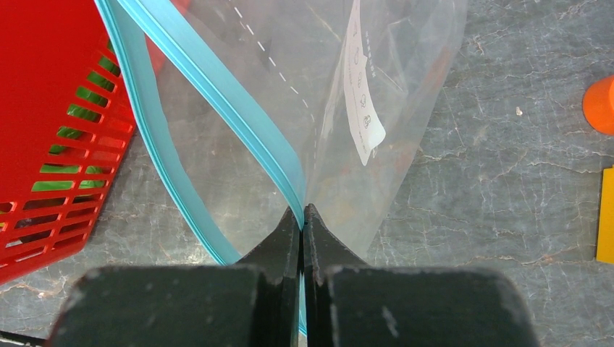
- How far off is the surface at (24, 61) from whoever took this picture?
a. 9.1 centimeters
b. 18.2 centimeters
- b. 18.2 centimeters
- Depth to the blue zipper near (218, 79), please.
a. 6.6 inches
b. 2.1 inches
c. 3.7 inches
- c. 3.7 inches
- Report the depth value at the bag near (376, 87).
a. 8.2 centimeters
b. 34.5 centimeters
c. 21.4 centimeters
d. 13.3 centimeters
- b. 34.5 centimeters
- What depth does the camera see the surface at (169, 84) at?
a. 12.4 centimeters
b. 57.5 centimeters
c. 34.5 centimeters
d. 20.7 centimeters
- c. 34.5 centimeters
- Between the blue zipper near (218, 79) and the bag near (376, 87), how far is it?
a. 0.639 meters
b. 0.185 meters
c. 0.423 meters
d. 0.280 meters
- d. 0.280 meters
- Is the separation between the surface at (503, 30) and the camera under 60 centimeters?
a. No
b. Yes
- b. Yes
